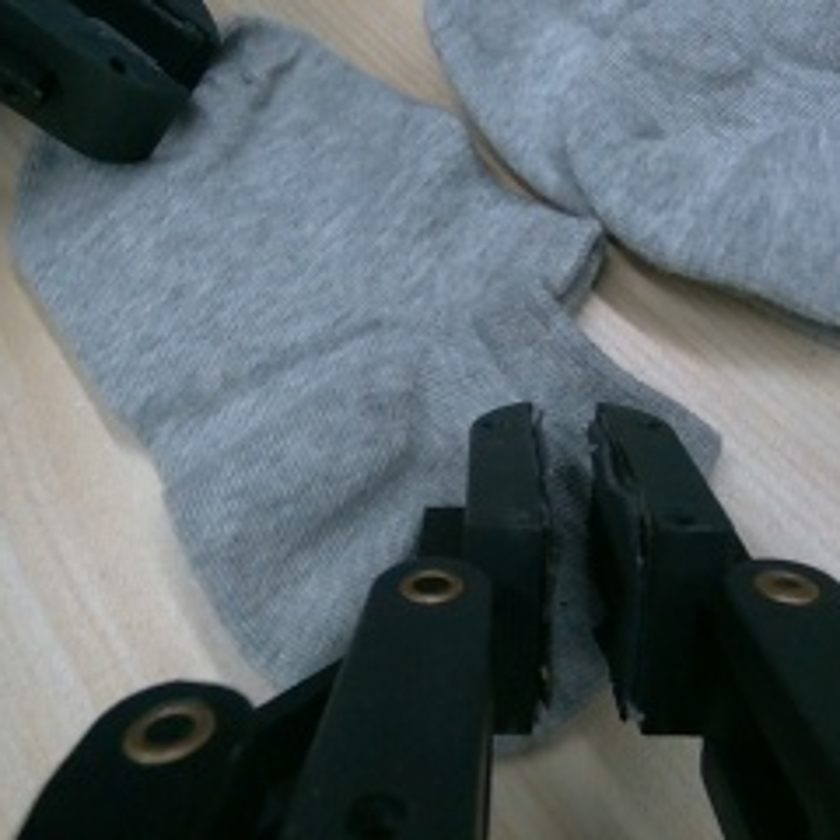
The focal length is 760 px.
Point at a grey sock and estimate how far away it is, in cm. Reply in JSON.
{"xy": [302, 288], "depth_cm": 12.3}
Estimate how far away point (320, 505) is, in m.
0.100
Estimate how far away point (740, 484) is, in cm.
11.7
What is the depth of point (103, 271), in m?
0.127
